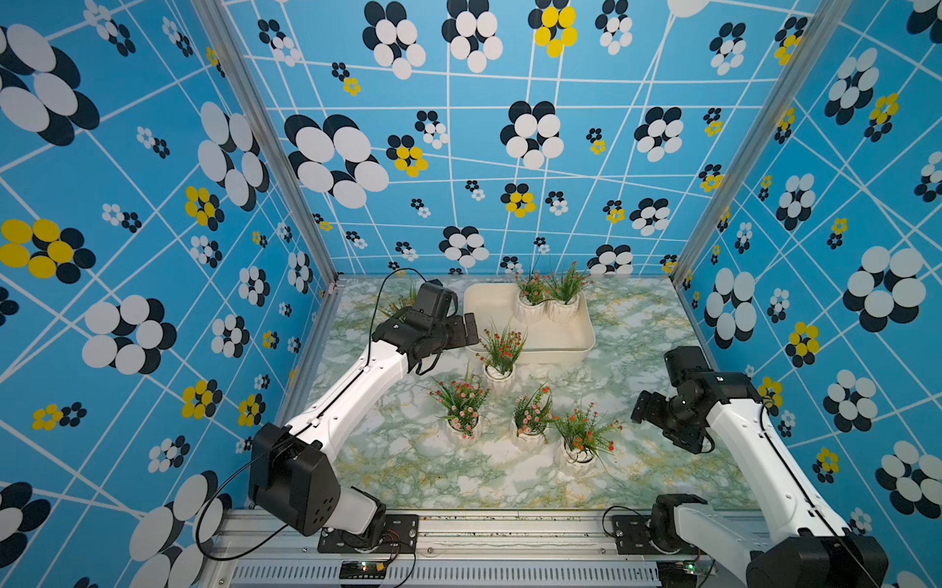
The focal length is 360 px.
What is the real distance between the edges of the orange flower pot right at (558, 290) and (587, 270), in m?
0.106
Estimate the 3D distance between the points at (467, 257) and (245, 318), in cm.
65.4
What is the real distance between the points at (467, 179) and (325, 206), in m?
0.423
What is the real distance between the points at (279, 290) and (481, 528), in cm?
77.9
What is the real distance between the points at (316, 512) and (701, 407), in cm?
55.9
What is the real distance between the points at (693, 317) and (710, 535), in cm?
77.5
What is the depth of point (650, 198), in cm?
104.0
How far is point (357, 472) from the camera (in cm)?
83.9
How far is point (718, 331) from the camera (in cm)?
106.6
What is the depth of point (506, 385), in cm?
92.0
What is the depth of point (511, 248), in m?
1.192
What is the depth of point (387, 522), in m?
0.764
